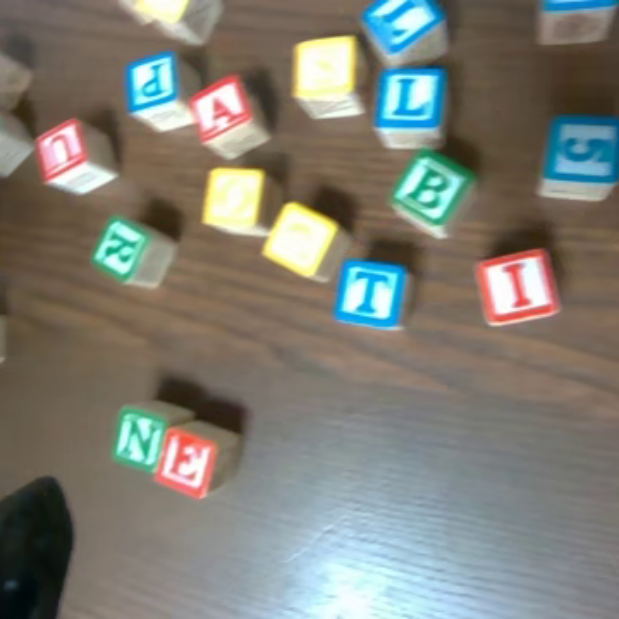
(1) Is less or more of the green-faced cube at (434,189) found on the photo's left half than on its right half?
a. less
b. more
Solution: a
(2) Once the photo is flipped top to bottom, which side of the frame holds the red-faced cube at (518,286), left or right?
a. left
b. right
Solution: b
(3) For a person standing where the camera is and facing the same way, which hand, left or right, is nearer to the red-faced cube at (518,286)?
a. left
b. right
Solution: b
